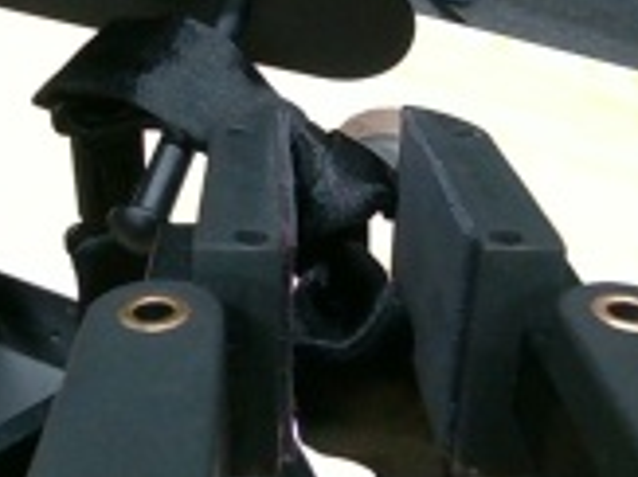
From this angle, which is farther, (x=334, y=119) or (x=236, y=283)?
(x=334, y=119)

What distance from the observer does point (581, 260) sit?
315 millimetres

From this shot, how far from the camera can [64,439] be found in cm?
5.7

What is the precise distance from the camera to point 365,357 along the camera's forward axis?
0.311 ft

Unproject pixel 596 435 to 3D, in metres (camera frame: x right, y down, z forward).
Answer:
(0.020, 0.014, 0.063)

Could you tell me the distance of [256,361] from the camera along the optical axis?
78 mm

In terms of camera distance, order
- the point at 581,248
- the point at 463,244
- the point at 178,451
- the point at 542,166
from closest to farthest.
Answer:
the point at 178,451 < the point at 463,244 < the point at 581,248 < the point at 542,166

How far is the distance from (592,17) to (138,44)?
4.511ft

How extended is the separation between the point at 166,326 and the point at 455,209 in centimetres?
3.0

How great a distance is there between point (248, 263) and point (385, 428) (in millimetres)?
30

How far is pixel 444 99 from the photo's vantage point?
359 millimetres

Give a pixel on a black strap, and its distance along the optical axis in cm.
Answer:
[178,87], 9.7 cm

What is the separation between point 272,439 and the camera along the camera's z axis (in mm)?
80

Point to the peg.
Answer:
(158, 177)

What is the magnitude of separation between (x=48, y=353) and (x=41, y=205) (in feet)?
0.220

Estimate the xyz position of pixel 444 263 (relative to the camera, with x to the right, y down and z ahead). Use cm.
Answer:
(1.2, 0.2, 8.3)

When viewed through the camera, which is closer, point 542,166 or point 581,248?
point 581,248

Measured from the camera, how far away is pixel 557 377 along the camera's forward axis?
71 mm

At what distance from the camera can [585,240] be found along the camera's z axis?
1.051 ft
